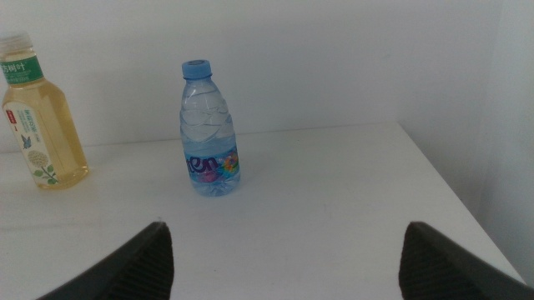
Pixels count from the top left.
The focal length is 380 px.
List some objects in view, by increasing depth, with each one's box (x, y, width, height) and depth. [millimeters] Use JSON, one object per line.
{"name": "clear plastic water bottle", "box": [180, 60, 60, 136], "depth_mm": 443}
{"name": "yellow tea bottle", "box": [0, 32, 88, 157], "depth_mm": 479}

